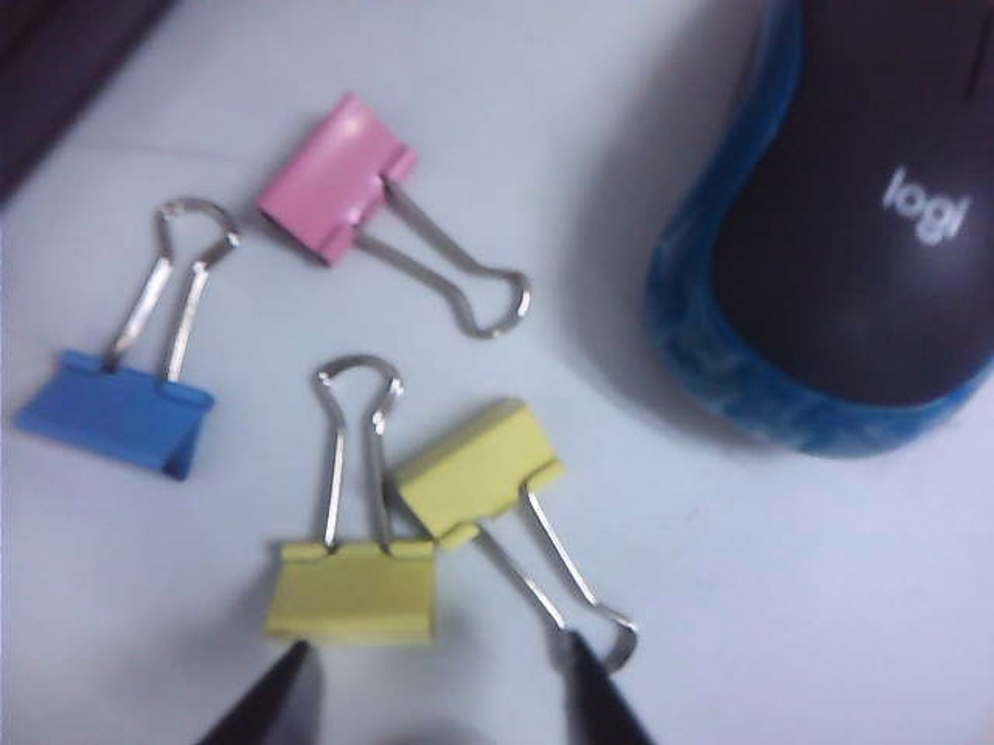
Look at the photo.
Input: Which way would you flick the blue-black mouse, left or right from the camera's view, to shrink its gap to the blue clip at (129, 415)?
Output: left
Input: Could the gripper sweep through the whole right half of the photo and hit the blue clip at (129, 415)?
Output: no
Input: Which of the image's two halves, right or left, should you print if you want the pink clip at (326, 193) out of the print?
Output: right
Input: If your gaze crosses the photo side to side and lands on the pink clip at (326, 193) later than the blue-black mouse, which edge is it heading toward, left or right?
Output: left
